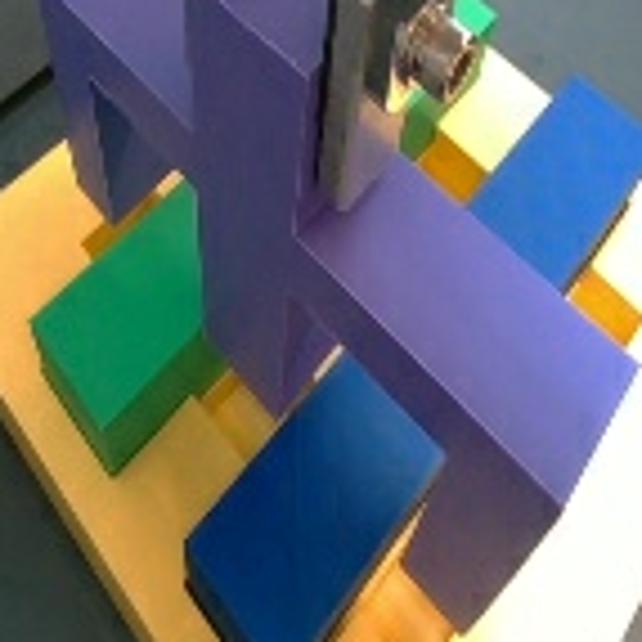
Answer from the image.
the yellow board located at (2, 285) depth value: 24.0 cm.
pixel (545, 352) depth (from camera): 14.3 cm.
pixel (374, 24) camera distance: 10.9 cm.
